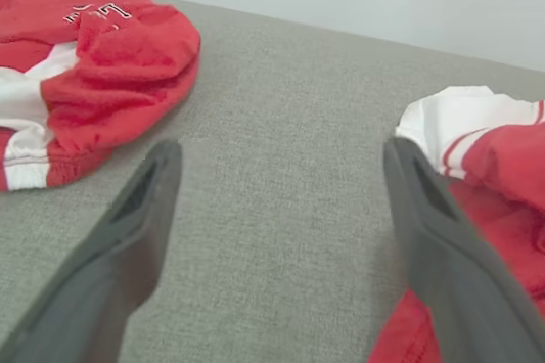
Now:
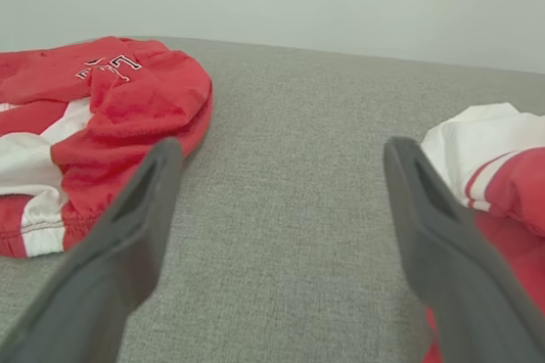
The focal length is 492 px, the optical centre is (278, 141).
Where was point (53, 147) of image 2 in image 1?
[42, 83]
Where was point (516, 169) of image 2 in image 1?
[494, 139]
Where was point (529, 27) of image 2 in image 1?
[506, 21]
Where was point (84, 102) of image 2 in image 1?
[70, 46]
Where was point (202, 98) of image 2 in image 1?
[192, 52]
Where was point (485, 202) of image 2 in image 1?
[461, 170]
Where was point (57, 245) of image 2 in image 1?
[40, 181]
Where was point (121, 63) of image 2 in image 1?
[110, 11]
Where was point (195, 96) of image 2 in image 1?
[185, 49]
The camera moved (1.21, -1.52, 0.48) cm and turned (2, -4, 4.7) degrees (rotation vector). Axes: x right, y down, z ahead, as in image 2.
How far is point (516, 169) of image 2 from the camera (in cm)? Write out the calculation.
Same point in image 1: (494, 139)
Lens distortion: small
Corrected for the turn = (494, 139) rotated by (-2, 4, -4.7) degrees = (536, 137)
Disparity in y = 137 - 169 = -32 px
Pixels from centre = 137 - 141 = -4 px
Depth = (focal length × move down - pixels from centre × move ahead) / disparity = (492 × (-1.52) - (-4) × 0.48) / (-32) = (-747.84 - (-1.92)) / (-32) = -745.92 / (-32) = 23.3 cm
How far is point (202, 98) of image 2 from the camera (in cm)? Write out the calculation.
Same point in image 1: (192, 52)
Lens distortion: small
Corrected for the turn = (192, 52) rotated by (-2, 4, -4.7) degrees = (221, 76)
Disparity in y = 76 - 98 = -22 px
Pixels from centre = 76 - 141 = -65 px
Depth = (focal length × move down - pixels from centre × move ahead) / disparity = (492 × (-1.52) - (-65) × 0.48) / (-22) = (-747.84 - (-31.2)) / (-22) = -716.64 / (-22) = 32.6 cm
